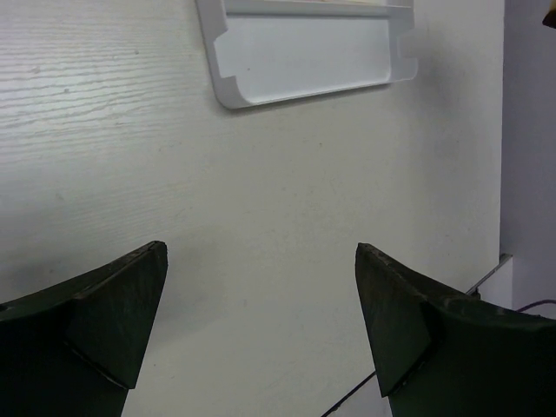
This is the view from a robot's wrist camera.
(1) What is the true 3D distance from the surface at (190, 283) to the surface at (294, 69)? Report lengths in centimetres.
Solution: The distance is about 23.0 cm.
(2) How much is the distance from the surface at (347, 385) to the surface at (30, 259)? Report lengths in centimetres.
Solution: Around 41.2 cm.
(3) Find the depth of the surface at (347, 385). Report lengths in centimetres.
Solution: 46.4 cm.
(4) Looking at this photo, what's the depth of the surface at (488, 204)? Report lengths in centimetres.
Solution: I'd say 68.4 cm.
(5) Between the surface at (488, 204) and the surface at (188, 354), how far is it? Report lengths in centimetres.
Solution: My estimate is 65.3 cm.
